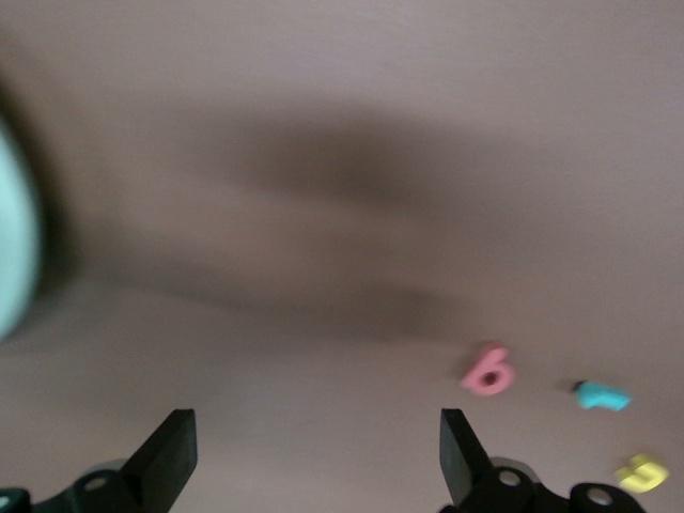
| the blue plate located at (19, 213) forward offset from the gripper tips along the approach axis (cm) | 3.7 |
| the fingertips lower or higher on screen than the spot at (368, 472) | higher |
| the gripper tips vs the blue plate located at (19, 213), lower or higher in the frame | lower |
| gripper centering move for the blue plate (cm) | left 14.4, then up 8.2 |
